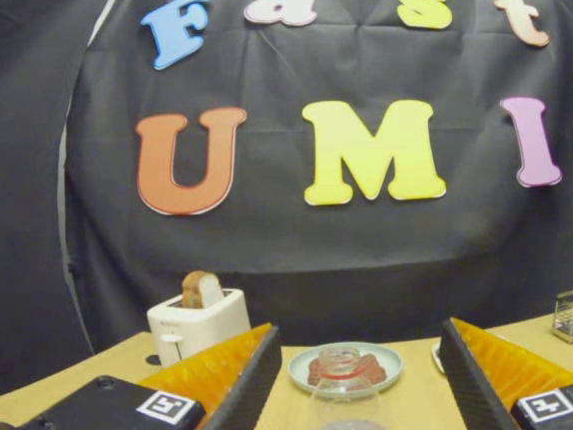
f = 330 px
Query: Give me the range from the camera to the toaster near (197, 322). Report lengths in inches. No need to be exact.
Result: 18 in.
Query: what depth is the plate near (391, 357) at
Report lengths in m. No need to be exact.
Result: 0.52 m.
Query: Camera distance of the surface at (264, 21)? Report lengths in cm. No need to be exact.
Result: 83 cm.
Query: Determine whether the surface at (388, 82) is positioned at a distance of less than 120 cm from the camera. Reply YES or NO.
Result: YES.
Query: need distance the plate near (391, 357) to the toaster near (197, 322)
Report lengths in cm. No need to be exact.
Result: 34 cm.
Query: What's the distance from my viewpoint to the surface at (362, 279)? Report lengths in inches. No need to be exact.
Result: 28 in.
